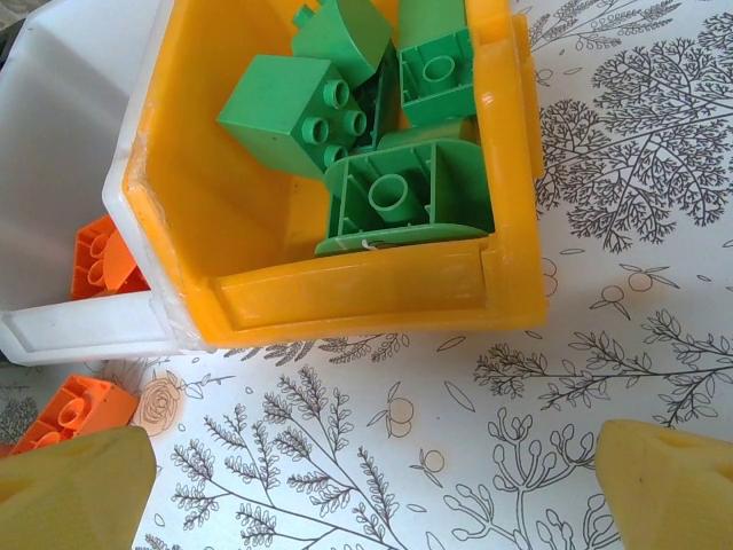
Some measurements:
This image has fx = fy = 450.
- Find the distance between the point at (x=391, y=189) and the camera. (Unit: inches)
- approximately 5.7 in
- Could you figure out which of the point at (x=441, y=476) and the point at (x=387, y=133) is farther away?
- the point at (x=387, y=133)
- Let me know the depth of the point at (x=452, y=198). (Unit: inches)
- approximately 5.5 in
